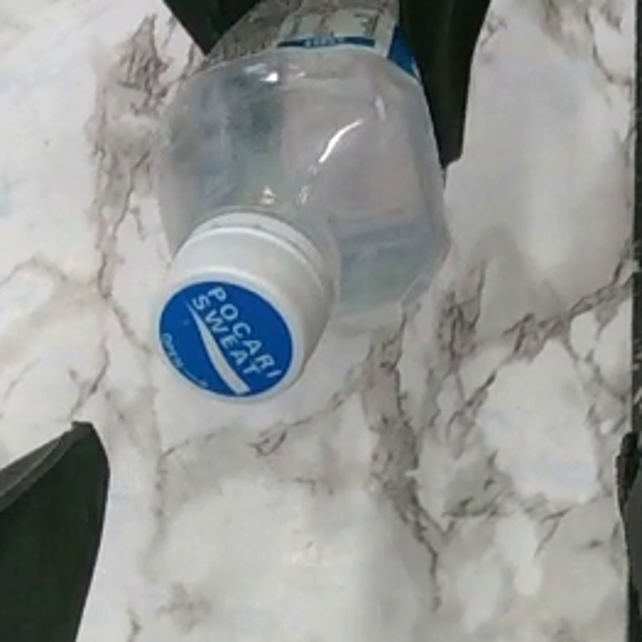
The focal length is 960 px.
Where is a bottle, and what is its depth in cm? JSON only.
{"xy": [302, 207], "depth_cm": 18.6}
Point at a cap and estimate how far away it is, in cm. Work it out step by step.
Position in the image: (246, 300)
Edges: (216, 395), (275, 218)
Apparent size = sqrt((275 - 216)^2 + (395 - 218)^2) = 187 px
True size ≈ 3.4 cm
Distance = focal length * true size / apparent size = 960 * 3.4 / 187 = 17.5 cm
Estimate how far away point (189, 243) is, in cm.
17.4
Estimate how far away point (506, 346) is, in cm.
34.4
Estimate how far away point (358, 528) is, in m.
0.320
